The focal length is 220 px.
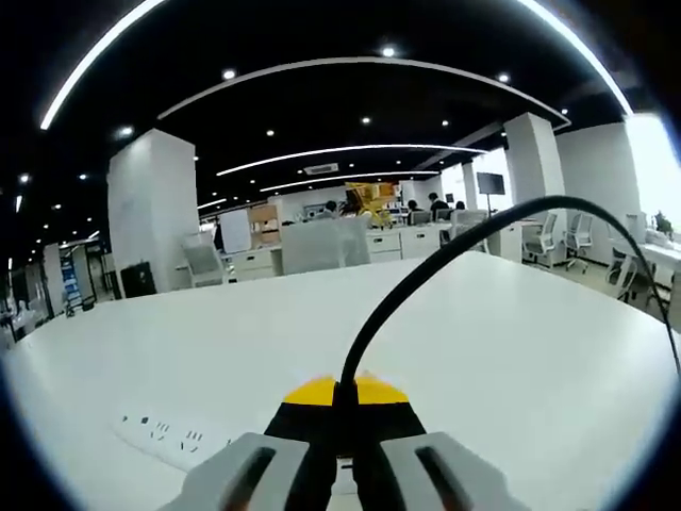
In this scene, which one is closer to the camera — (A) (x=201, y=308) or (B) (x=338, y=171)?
(A) (x=201, y=308)

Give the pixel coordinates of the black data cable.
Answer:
(447,250)

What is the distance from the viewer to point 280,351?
0.263 metres

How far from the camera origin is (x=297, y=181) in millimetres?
5021

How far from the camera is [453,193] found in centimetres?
523.1

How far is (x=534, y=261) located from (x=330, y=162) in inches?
179.03

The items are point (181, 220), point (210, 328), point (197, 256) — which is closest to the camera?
point (210, 328)

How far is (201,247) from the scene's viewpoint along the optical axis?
75.41 inches

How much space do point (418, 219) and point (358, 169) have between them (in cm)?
221.0

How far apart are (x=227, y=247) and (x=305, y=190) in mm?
3823

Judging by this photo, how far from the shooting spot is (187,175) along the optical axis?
7.889ft

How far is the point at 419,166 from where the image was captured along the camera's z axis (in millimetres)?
5242

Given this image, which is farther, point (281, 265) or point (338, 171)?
point (338, 171)

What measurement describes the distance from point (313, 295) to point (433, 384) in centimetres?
34.2

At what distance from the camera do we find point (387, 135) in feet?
13.767

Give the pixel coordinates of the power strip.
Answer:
(176, 434)

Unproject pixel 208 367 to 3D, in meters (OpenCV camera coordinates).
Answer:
(-0.173, 0.125, 0.229)

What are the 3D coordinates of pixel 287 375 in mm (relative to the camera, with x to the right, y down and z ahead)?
(-60, 112, 216)

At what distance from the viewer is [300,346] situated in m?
0.273
